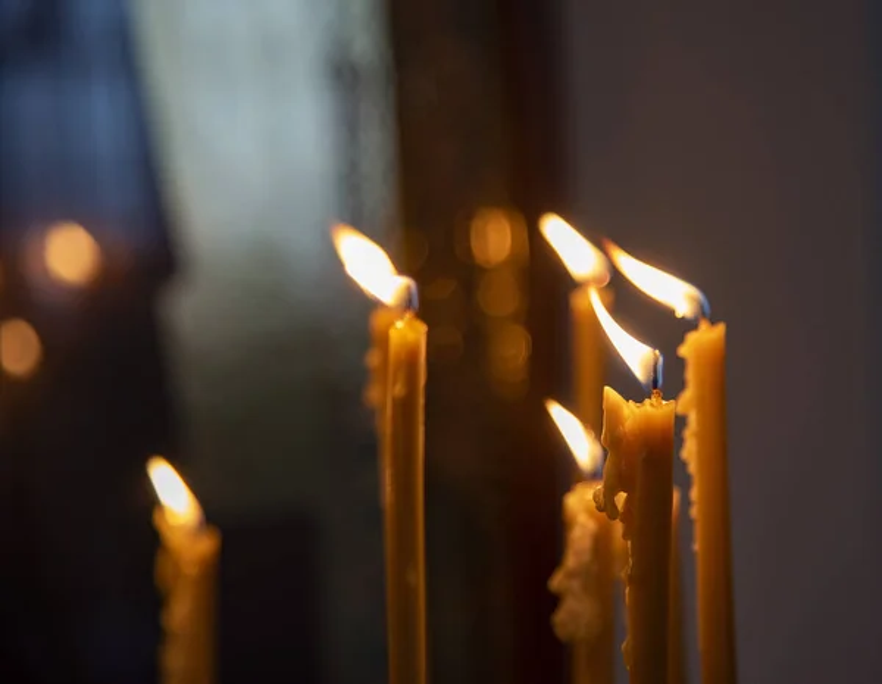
Operator: Which is farther from the spot the photo was taken from, point [541, 430] or the wax drip on candle at [576, 572]?
Robot: Point [541, 430]
Operator: hey which is further back, point [449, 15] or the blurred candle in background at [582, 314]
Robot: Point [449, 15]
Operator: Which is farther out, point [813, 255] or point [462, 103]?
Robot: Point [462, 103]
